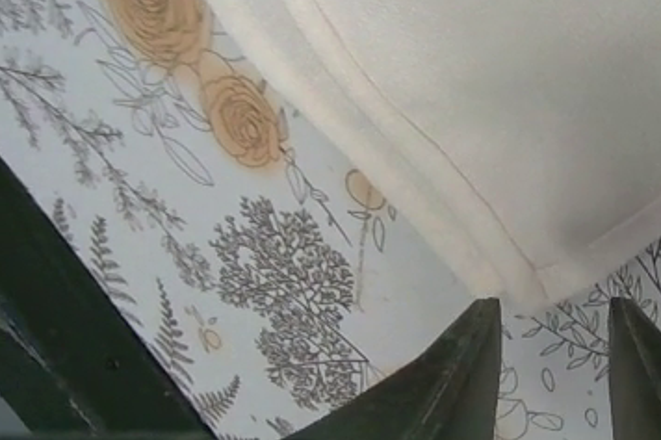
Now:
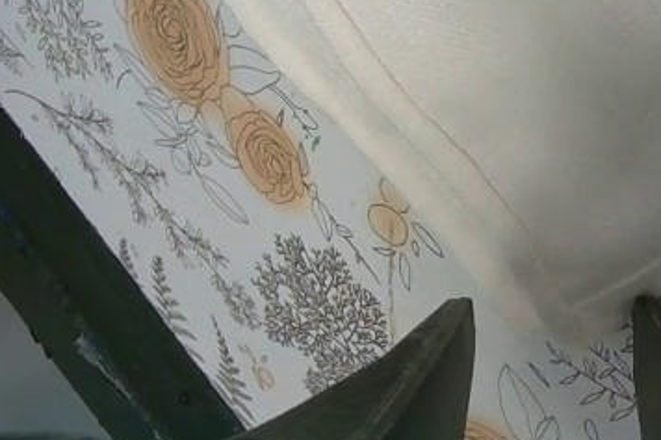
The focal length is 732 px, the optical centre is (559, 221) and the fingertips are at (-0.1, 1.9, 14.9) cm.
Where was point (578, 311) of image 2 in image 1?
[543, 276]
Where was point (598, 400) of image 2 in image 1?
[557, 350]
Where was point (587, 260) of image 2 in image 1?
[550, 233]
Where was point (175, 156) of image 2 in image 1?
[136, 117]
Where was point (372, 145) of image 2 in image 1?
[343, 135]
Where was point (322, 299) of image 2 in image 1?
[286, 261]
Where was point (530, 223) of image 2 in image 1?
[496, 203]
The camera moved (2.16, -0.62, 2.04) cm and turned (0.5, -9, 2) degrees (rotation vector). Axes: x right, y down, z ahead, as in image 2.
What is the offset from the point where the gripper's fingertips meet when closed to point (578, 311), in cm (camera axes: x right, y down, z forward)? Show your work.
In image 1: (543, 276)
Lens distortion: small
With the camera's turn undone = (543, 276) rotated by (-0.5, 9, -2) degrees = (661, 281)
Parallax in x = 661 − 578 = 83 px
Pixels from centre = 661 − 559 = 102 px
Depth = (focal length × move right − pixels from centre × move ahead) / parallax = (732 × 2.16 − 102 × 2.04) / 83 = (1581.12 − 208.08) / 83 = 1373.04 / 83 = 16.5 cm
Right of the camera = (x − centre x) × depth / focal length = (578 − 559) × 16.5 / 732 = 0.4 cm
Down from the camera = (y − centre y) × depth / focal length = (311 − 221) × 16.5 / 732 = 2.0 cm
From the fingertips = (right, down, depth) − fingertips = (0.4, 2.0, 16.5) − (-0.1, 1.9, 14.9) = (0.5, 0.1, 1.6) cm
Between the fingers? maybe
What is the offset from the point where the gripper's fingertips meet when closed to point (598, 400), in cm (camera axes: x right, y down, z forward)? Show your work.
In image 1: (557, 350)
Lens distortion: small
With the camera's turn undone = (557, 350) rotated by (-0.5, 9, -2) degrees = (678, 356)
Parallax in x = 678 − 598 = 80 px
Pixels from centre = 678 − 559 = 119 px
Depth = (focal length × move right − pixels from centre × move ahead) / parallax = (732 × 2.16 − 119 × 2.04) / 80 = (1581.12 − 242.76) / 80 = 1338.36 / 80 = 16.7 cm
Right of the camera = (x − centre x) × depth / focal length = (598 − 559) × 16.7 / 732 = 0.9 cm
Down from the camera = (y − centre y) × depth / focal length = (400 − 221) × 16.7 / 732 = 4.1 cm
From the fingertips = (right, down, depth) − fingertips = (0.9, 4.1, 16.7) − (-0.1, 1.9, 14.9) = (1.0, 2.2, 1.8) cm
Between the fingers? no
